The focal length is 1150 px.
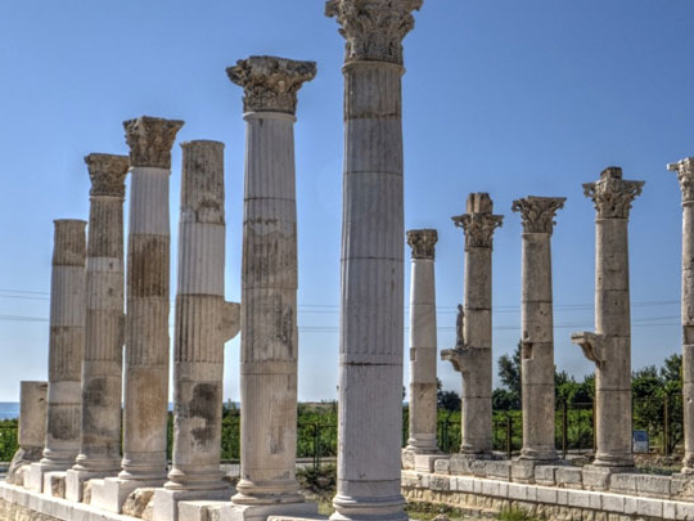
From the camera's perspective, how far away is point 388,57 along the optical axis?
1208cm

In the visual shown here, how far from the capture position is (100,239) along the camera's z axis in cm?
2179

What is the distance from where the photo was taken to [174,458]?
16.2 m

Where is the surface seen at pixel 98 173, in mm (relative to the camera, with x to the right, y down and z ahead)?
(-4496, -1577, 21628)

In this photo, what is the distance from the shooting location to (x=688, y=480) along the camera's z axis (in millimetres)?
18771

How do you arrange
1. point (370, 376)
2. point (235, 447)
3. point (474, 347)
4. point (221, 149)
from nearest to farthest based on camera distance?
point (370, 376) < point (221, 149) < point (474, 347) < point (235, 447)

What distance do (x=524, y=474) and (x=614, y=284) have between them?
4272 mm

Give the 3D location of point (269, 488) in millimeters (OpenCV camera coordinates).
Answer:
(-945, 2783, 14083)

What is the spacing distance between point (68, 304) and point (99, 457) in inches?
183

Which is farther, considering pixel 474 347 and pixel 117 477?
pixel 474 347

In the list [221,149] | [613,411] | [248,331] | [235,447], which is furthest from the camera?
[235,447]

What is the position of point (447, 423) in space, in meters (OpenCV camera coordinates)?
(3.17, 5.14, 35.81)

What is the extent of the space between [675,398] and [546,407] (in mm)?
13282

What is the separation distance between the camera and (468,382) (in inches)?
1046

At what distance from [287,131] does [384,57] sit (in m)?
3.14

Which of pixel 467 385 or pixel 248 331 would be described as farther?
pixel 467 385

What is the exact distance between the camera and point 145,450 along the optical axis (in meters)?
18.2

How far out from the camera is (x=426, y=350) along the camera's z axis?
87.9 ft

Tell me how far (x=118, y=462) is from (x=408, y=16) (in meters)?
11.6

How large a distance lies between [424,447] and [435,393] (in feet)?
4.43

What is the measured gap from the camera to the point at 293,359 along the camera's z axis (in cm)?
1469

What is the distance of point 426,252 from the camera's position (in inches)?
1075

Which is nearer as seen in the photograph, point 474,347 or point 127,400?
point 127,400
